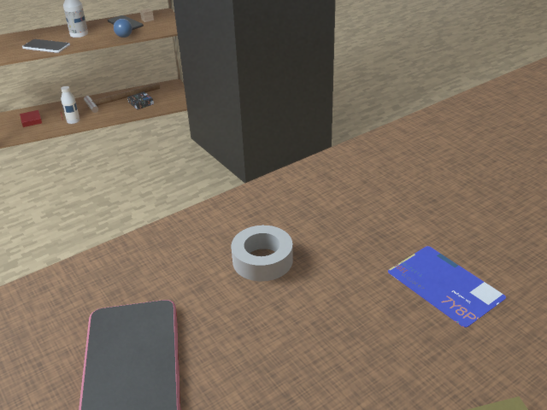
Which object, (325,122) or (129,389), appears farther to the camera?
(325,122)

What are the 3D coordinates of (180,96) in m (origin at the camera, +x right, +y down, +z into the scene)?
(-0.382, -0.445, 2.576)

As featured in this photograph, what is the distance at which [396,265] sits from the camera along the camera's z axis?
55.6 centimetres

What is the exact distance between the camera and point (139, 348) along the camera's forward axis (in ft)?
1.577

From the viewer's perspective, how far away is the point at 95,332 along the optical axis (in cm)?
49.5

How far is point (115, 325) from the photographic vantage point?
500 mm

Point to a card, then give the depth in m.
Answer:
(447, 286), 0.533 m

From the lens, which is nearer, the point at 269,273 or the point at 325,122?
the point at 269,273

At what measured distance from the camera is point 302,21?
6.154 ft

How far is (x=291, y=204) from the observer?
2.081ft

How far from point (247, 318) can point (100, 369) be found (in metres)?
0.121

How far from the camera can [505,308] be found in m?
0.512

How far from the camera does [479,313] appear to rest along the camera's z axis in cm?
50.7

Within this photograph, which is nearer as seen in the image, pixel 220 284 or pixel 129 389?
pixel 129 389

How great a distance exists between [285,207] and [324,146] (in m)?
1.593

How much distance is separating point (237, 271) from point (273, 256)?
0.037 metres

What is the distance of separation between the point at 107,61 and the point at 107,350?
8.599ft

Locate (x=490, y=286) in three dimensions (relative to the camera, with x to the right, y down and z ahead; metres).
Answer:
(0.184, 0.069, 0.531)
